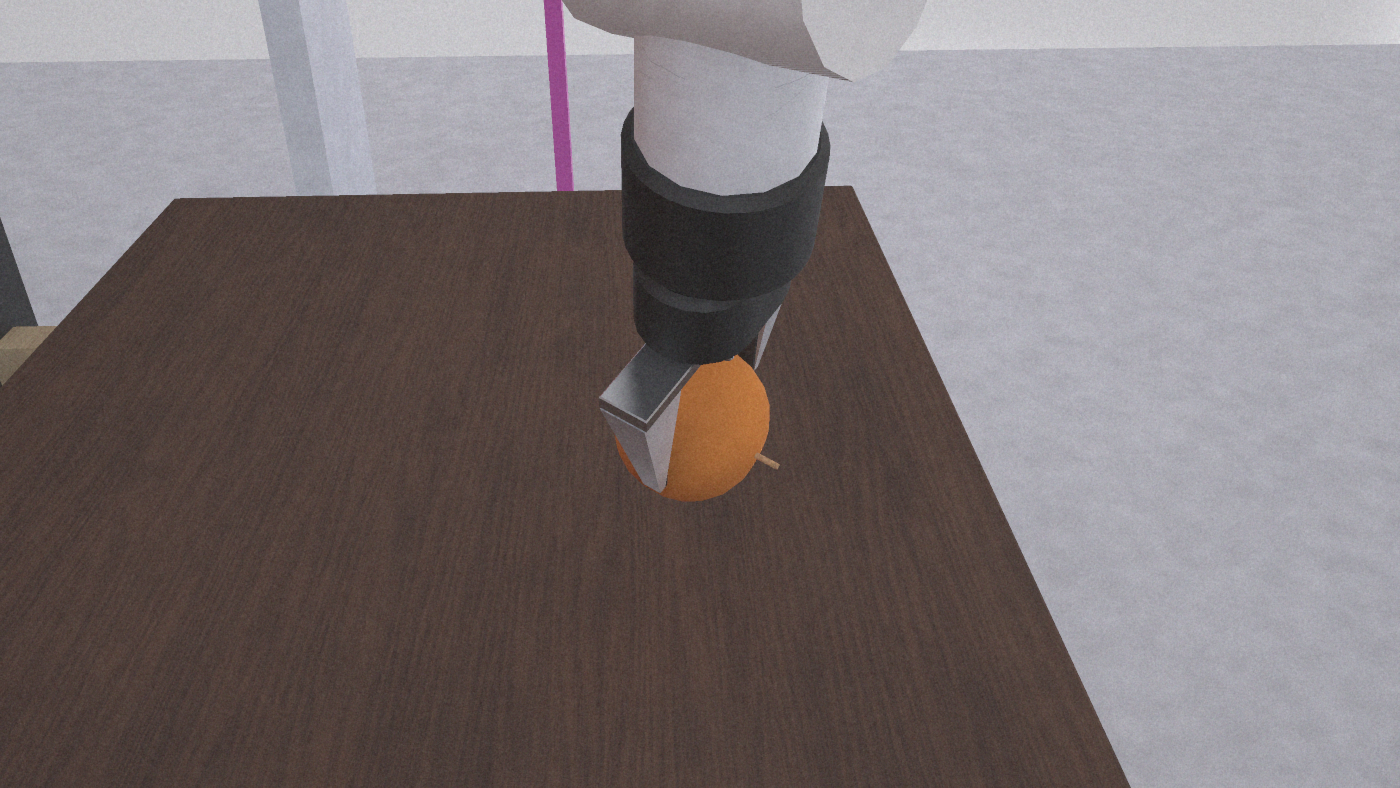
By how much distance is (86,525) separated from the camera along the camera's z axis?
1.804ft

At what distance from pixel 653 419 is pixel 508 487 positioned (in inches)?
9.23

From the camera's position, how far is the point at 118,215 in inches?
110.08

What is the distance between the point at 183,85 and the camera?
374.9 cm

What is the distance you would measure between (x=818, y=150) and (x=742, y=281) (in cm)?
4.4

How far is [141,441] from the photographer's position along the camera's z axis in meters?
0.613

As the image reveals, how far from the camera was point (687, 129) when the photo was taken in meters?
0.299

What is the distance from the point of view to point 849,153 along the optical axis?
3188 millimetres

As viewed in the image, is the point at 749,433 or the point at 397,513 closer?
the point at 749,433

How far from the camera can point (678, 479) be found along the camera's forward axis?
428mm

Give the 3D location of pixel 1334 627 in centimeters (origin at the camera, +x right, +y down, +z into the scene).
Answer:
(88.0, 32.4, 155.2)

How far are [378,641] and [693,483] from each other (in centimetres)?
16.3

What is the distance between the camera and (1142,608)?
5.196ft

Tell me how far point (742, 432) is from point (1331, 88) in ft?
13.273

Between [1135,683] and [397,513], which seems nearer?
[397,513]

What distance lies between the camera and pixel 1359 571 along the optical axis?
65.03 inches

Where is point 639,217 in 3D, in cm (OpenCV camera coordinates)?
(-1.8, -5.2, 33.2)

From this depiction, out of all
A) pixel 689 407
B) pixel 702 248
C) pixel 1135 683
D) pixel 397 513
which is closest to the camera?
pixel 702 248

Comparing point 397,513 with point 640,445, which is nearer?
point 640,445

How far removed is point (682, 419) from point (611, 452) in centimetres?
19.1

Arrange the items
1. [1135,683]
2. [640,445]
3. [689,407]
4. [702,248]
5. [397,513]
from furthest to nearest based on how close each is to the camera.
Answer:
[1135,683] > [397,513] > [689,407] > [640,445] > [702,248]

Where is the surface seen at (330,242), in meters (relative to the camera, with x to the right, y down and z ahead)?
(-0.277, -0.114, 0.839)

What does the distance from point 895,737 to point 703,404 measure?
0.151 m
